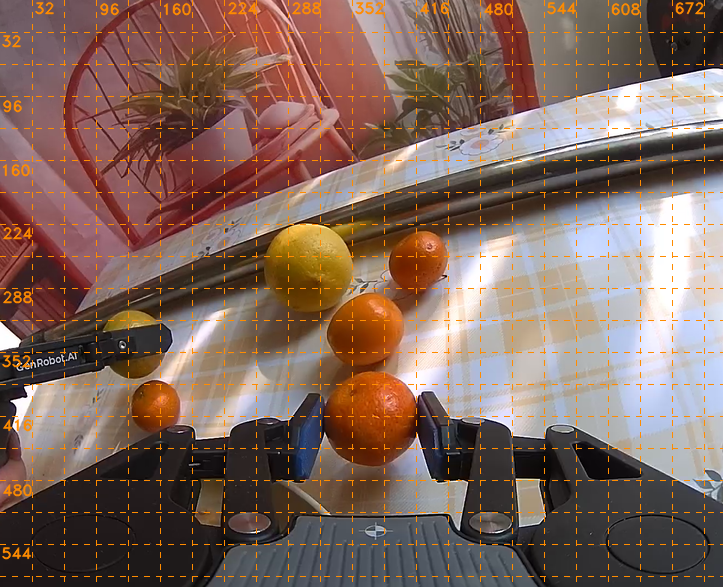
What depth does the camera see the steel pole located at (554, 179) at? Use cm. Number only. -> 23.4
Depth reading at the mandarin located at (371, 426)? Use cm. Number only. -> 12.5
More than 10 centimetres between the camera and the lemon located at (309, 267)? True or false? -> true
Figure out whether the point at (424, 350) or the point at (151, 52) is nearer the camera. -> point at (424, 350)
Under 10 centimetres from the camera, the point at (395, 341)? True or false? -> false
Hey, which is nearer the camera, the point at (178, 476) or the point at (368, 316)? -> point at (178, 476)
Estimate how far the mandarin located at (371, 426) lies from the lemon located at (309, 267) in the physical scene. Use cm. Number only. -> 12.8
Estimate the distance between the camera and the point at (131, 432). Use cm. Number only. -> 27.0
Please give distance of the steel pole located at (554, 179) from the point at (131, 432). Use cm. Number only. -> 35.3
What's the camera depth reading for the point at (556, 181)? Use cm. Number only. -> 23.4
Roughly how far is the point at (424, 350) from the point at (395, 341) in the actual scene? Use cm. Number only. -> 1.7
